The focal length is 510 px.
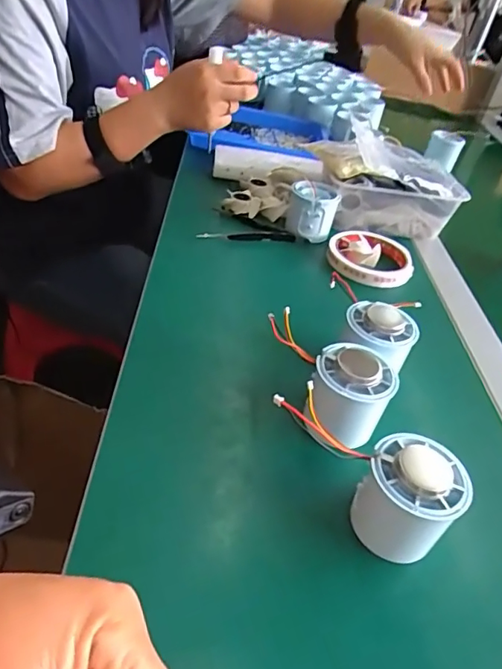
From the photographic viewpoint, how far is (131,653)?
0.178 metres

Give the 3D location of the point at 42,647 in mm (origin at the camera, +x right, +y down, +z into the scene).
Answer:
(-69, 104, 168)

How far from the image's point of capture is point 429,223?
23.85 inches

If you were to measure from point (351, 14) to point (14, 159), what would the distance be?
541 millimetres

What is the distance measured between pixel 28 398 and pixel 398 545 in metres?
0.645

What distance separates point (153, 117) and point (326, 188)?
22.5 cm

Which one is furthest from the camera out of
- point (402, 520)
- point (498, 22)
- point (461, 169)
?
point (498, 22)

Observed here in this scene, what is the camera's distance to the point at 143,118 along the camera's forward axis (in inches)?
23.95

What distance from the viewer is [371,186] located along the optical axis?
56.4cm

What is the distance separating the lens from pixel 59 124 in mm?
610

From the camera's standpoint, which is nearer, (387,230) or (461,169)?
(387,230)

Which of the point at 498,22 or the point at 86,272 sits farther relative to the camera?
the point at 498,22

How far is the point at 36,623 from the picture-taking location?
17.3 centimetres

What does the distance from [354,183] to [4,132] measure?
40.5 centimetres

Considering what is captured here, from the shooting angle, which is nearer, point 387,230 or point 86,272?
point 387,230

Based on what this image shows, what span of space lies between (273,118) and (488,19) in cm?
90.0

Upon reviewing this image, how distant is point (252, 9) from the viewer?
84.1 cm

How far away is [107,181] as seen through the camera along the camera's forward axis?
0.672m

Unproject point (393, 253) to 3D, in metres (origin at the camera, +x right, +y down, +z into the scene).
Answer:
(0.162, -0.092, 0.574)

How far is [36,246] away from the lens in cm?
75.5

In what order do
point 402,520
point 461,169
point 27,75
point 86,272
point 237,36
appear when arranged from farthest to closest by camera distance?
point 461,169 > point 237,36 > point 86,272 > point 27,75 > point 402,520

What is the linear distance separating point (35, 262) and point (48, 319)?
108mm

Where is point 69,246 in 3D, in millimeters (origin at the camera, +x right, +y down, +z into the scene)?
(-265, -128, 738)
